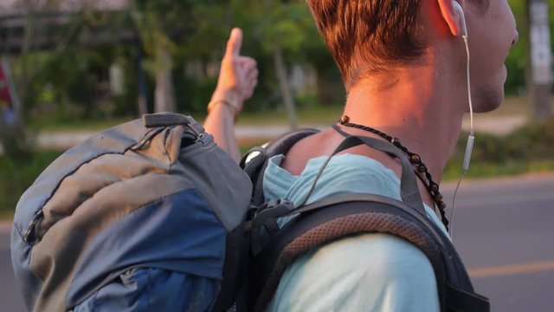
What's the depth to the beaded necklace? The beaded necklace sits about 1.31 m away.
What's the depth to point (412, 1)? Point (412, 1) sits about 1.25 m away.
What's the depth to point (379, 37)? Point (379, 37) sits about 1.29 m away.
